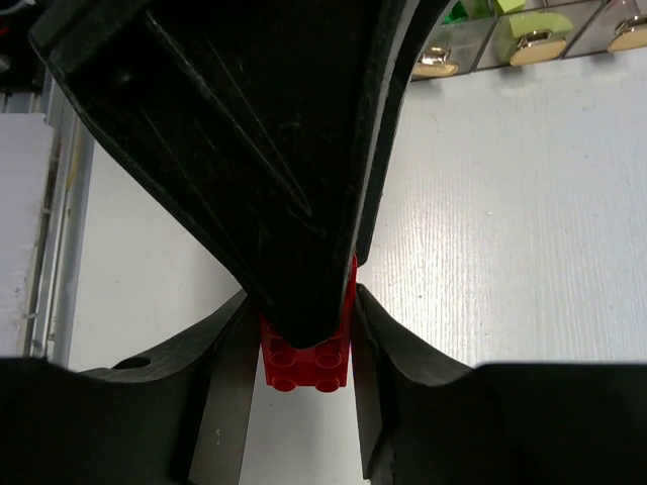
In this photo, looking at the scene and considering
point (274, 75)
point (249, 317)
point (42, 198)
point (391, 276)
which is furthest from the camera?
point (42, 198)

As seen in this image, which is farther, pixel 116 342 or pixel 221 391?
pixel 116 342

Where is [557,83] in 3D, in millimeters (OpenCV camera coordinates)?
(205, -145, 343)

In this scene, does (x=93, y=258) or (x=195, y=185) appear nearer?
(x=195, y=185)

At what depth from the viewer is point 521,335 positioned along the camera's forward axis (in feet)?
1.01

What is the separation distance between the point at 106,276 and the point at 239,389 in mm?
289

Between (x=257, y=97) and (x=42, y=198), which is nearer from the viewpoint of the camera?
(x=257, y=97)

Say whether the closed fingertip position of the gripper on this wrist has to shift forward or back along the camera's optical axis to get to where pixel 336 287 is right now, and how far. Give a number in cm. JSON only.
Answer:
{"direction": "back", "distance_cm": 5.4}

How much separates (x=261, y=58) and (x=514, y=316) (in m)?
0.30

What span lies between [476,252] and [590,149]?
5.26 inches

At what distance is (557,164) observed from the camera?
1.086ft

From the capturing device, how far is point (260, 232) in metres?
0.09

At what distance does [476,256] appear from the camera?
0.32 metres

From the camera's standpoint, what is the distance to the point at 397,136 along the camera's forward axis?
345mm

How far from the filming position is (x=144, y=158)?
8.2 cm

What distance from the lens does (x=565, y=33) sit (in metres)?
0.31

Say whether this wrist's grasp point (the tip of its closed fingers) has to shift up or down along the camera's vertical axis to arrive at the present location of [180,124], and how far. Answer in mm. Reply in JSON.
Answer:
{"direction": "up", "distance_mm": 43}

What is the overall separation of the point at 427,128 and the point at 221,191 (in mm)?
295

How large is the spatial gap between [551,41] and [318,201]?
0.32 m

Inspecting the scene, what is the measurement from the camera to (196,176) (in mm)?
87

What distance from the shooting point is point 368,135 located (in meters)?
0.08

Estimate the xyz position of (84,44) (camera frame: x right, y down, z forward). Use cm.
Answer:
(-4.3, -3.6, 7.0)

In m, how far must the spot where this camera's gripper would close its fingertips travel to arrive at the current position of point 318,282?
0.06

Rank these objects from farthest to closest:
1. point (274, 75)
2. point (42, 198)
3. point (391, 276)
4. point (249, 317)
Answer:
1. point (42, 198)
2. point (391, 276)
3. point (249, 317)
4. point (274, 75)

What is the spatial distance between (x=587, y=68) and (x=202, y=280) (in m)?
0.38

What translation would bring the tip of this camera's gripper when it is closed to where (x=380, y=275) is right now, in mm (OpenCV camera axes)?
(53, 5, 176)

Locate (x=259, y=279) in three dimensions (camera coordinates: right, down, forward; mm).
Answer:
(-16, 7, 96)
